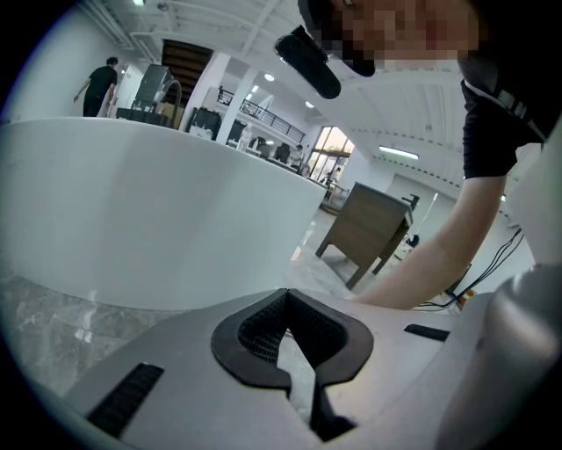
Question: Given the point at [332, 243] and the point at [226, 134], return the one closer to the camera.
A: the point at [226, 134]
B: the point at [332, 243]
Answer: B

Question: Is the point at [299, 251] out past 2 metres from the camera?
A: No
B: Yes
Answer: A

Question: How far off is the point at [332, 243] from the point at [316, 281]?
A: 0.394 metres
B: 0.232 metres
C: 0.668 metres
Answer: A

Question: Camera distance of the point at [344, 115]?
A: 0.706 metres
B: 2.985 metres
C: 1.452 metres
Answer: B

